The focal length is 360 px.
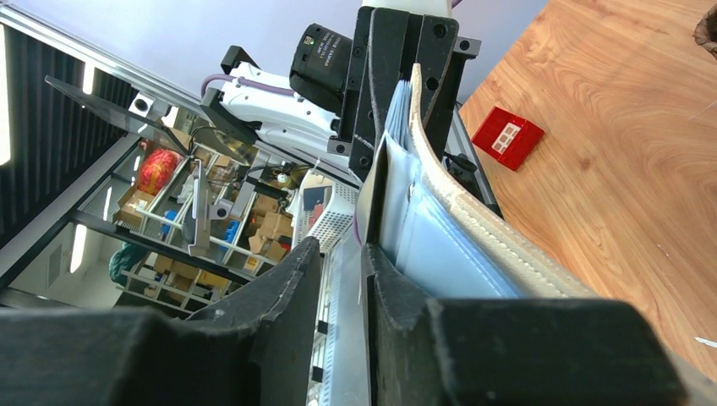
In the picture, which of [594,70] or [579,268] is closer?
[579,268]

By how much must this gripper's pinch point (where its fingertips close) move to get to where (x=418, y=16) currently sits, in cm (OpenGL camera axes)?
(4.3, 12.5, -6.1)

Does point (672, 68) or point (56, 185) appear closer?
point (672, 68)

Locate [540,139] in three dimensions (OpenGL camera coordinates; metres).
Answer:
(0.244, 0.080, -0.474)

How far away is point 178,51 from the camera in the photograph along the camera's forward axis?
0.752 meters

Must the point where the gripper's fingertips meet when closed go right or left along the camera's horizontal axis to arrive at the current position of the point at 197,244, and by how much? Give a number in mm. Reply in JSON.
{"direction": "left", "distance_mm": 307}

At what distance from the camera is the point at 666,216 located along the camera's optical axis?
0.982 feet

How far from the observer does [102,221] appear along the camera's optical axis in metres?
4.115

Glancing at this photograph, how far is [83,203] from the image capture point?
4.162 metres

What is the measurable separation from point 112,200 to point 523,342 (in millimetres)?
5162

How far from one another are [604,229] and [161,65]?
0.846 m

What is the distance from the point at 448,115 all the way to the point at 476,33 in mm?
536

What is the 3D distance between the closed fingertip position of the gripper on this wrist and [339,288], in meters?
0.765

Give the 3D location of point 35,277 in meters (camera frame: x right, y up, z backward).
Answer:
(-3.441, -0.828, -3.864)

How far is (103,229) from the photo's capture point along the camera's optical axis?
160.32 inches

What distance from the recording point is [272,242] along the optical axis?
4.145m

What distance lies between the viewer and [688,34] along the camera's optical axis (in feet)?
1.153

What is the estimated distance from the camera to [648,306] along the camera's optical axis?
0.926 feet

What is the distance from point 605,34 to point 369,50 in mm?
406

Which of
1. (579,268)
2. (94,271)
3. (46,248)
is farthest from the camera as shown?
(94,271)

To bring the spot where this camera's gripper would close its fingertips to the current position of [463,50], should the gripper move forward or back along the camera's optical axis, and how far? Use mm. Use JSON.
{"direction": "forward", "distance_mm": 81}

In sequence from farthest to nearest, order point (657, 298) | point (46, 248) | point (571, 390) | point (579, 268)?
point (46, 248)
point (579, 268)
point (657, 298)
point (571, 390)

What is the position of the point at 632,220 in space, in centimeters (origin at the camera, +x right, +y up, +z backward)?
(24.9, -1.7, -32.3)

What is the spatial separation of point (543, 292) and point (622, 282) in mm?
310

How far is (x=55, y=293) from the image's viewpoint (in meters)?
4.084

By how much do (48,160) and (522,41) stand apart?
453.0cm

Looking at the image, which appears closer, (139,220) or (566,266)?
(566,266)
